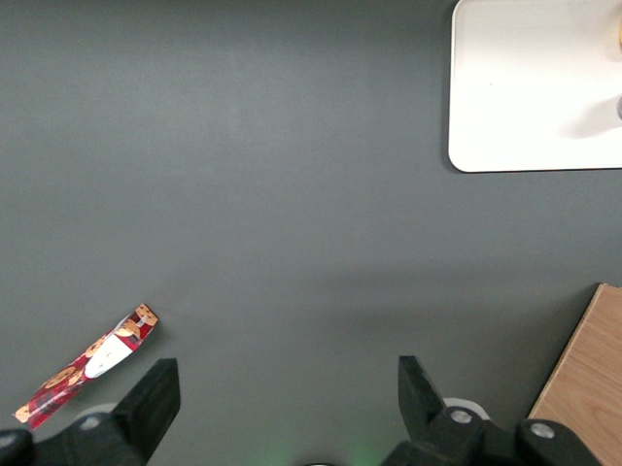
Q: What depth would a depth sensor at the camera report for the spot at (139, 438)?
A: approximately 4.5 in
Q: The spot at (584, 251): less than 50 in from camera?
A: yes
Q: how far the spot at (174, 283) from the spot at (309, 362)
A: approximately 10.7 in
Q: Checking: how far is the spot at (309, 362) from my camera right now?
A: approximately 26.4 in
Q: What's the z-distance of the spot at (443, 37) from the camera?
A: approximately 22.8 in
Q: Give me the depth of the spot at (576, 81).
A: approximately 23.3 in
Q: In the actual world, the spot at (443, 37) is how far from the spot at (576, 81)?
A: approximately 8.8 in
